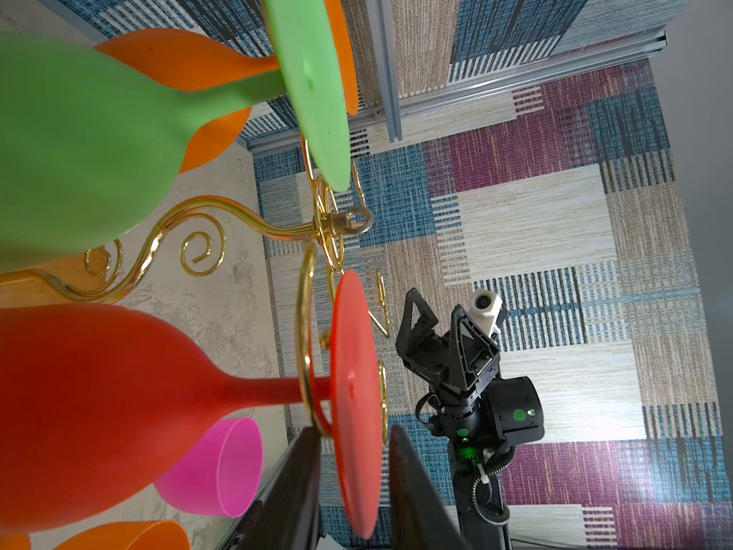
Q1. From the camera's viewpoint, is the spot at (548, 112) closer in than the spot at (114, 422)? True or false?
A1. False.

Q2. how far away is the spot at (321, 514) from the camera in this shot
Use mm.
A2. 66 millimetres.

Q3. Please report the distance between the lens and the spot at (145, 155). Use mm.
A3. 110 millimetres.

